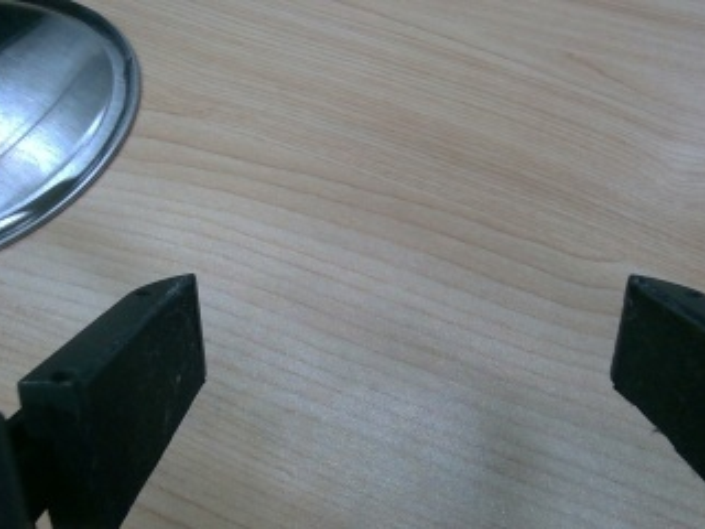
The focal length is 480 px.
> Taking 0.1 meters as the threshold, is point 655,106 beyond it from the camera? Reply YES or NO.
YES
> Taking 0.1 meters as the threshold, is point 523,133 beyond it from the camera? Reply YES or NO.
YES
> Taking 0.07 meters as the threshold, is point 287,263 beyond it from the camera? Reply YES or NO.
YES
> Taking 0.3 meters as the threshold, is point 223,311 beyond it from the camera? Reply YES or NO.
NO
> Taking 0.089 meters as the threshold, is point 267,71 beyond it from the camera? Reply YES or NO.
YES
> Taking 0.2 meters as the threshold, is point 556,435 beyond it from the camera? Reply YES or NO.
NO
